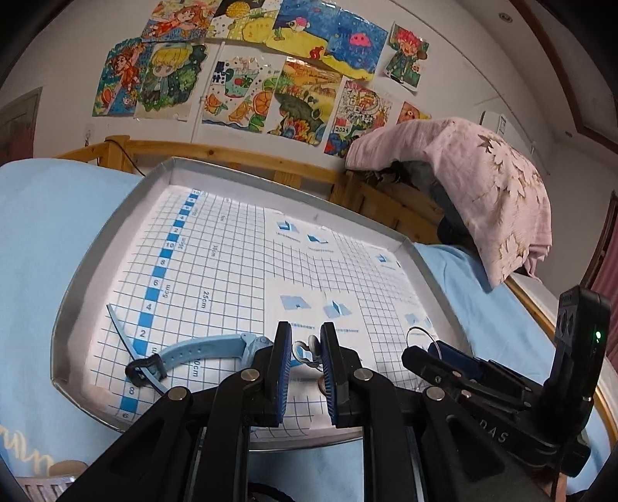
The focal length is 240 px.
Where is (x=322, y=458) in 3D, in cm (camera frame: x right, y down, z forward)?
(1.1, 12.2, 11.7)

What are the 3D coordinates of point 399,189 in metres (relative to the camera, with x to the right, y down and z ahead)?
(0.337, -0.289, 0.778)

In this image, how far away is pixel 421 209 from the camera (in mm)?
671

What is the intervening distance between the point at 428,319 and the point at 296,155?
2.938ft

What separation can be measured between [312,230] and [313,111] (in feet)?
2.741

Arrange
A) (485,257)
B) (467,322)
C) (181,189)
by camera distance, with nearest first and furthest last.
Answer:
(181,189) < (467,322) < (485,257)

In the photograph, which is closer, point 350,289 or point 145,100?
point 350,289

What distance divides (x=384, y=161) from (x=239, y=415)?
827 millimetres

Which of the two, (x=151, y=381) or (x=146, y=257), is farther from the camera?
(x=146, y=257)

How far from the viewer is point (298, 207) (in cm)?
28.7

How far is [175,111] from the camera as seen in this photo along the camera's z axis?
692 mm

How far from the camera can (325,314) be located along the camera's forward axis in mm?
203

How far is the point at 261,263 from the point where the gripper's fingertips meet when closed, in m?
0.094

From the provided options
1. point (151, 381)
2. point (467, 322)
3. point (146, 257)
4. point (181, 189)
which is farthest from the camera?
point (467, 322)

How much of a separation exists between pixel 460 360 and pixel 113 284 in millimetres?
264

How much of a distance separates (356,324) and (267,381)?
0.149 m

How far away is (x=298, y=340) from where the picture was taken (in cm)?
17.3

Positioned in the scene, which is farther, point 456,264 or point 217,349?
point 456,264

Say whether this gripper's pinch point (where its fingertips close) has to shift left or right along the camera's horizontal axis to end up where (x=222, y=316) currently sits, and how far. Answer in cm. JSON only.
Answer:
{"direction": "left", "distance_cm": 5.8}

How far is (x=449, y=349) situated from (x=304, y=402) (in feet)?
0.380

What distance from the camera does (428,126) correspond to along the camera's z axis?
511 millimetres

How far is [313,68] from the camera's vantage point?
72.8cm

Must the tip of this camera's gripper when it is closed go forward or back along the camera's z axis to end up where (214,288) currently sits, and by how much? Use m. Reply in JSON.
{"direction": "forward", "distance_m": 0.037}

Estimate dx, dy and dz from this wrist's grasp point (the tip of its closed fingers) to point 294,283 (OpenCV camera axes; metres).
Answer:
(-0.009, -0.022, 0.081)

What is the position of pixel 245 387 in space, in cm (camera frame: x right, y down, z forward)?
(-2.0, 3.8, 6.9)

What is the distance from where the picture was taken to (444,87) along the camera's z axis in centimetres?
84.8

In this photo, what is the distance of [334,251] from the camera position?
275 mm
